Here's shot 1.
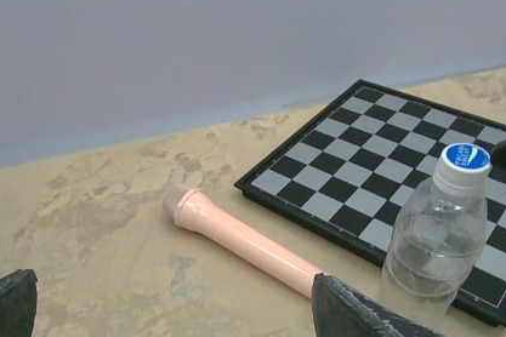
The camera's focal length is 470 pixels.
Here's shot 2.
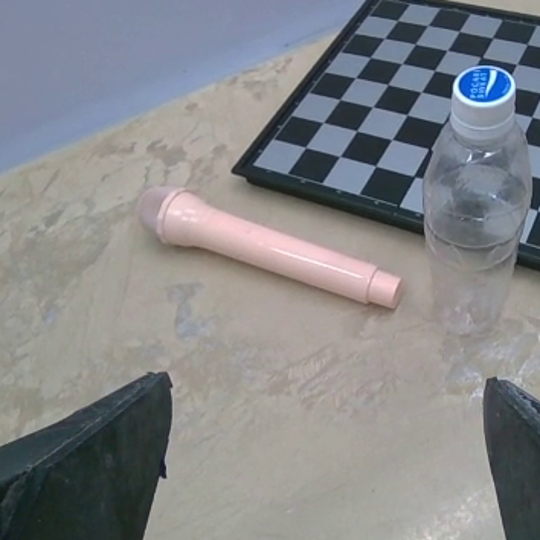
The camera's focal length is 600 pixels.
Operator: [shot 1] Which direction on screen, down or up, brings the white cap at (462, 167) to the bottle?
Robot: down
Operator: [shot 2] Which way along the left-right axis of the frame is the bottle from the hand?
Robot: right
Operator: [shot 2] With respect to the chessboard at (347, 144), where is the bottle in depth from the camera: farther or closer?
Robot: closer
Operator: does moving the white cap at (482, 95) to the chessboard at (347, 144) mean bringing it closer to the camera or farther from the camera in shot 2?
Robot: farther
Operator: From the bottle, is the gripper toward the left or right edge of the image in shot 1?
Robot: left
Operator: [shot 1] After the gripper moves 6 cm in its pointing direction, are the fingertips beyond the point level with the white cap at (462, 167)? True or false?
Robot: False.
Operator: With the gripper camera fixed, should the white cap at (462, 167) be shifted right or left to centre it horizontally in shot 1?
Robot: left
